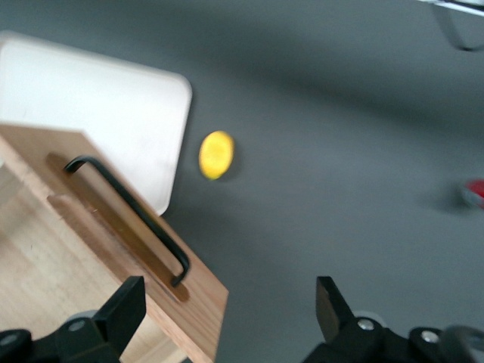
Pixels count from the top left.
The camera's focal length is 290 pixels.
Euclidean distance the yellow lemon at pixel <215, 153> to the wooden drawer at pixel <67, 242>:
10.1 inches.
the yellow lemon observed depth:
19.8 inches.
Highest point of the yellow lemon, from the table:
1.7 inches.
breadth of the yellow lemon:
2.3 inches.
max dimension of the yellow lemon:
3.4 inches.
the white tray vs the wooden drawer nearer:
The wooden drawer.
